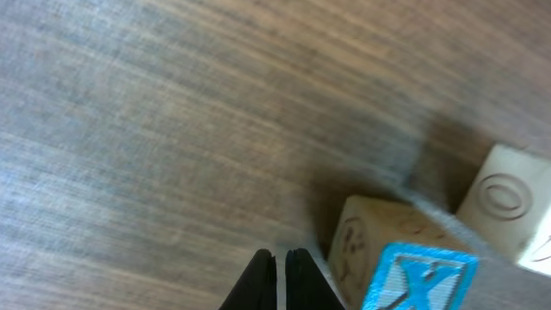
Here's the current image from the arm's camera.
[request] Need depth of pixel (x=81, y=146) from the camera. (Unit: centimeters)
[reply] around 9.6 cm
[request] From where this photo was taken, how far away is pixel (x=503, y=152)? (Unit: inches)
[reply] around 4.0 in
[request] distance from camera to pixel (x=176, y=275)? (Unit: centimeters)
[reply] around 11.1 cm
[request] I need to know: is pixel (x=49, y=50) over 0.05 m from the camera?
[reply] yes
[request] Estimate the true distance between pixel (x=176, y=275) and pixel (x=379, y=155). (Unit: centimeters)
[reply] around 8.1 cm
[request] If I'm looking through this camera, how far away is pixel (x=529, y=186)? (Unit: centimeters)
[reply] around 9.0 cm
